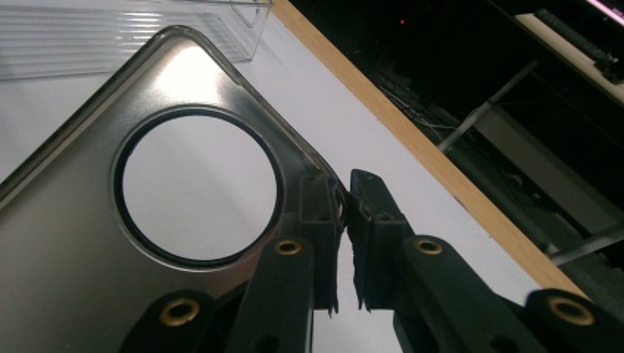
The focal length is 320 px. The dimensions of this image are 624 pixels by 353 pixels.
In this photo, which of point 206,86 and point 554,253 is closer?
point 206,86

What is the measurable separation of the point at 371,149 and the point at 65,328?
33.6cm

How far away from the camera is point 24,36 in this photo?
0.871 feet

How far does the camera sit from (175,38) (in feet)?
0.281

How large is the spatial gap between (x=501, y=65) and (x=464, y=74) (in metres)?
0.197

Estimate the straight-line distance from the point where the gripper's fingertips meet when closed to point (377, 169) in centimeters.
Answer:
25.8

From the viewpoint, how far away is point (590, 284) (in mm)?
1571

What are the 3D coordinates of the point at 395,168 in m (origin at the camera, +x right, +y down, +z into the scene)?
(0.099, -0.009, 0.378)

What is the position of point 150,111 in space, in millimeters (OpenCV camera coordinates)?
(-43, -18, 86)

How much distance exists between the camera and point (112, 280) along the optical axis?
3.28 inches

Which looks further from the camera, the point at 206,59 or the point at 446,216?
the point at 446,216

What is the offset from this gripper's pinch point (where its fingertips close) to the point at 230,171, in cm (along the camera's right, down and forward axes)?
(-7.9, -1.1, 16.3)

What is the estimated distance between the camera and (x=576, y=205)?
55.96 inches

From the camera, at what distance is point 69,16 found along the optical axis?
0.986ft

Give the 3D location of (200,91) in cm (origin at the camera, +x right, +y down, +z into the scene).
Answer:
(-3.0, -2.3, 8.8)

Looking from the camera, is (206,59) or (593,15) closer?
(206,59)

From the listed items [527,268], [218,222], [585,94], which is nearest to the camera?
[218,222]

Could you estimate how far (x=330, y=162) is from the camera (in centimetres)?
33.7

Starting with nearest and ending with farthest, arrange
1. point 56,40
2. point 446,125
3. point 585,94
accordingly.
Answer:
point 56,40
point 585,94
point 446,125

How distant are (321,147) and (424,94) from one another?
1.913 metres

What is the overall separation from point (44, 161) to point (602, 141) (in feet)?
6.490

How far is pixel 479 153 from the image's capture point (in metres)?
1.938

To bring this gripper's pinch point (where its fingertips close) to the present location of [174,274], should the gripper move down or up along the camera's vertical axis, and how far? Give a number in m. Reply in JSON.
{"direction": "down", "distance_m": 0.020}

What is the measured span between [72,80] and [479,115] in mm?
1620

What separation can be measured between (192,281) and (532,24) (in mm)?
1281

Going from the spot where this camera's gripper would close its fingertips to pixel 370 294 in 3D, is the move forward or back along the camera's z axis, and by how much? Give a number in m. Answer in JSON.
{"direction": "back", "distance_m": 0.033}

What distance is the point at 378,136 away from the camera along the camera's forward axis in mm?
403
